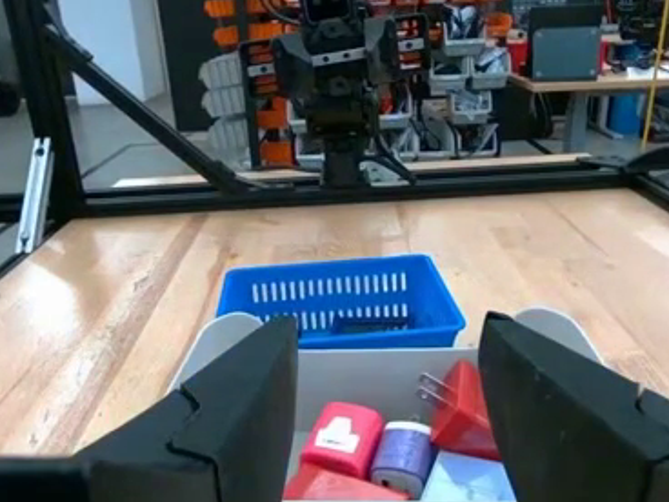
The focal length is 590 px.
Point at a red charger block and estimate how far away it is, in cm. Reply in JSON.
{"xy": [349, 424], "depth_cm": 30.1}
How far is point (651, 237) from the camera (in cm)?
57.7
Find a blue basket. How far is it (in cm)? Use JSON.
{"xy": [373, 301], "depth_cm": 43.8}
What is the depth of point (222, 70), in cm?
266.9
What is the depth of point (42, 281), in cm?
57.0
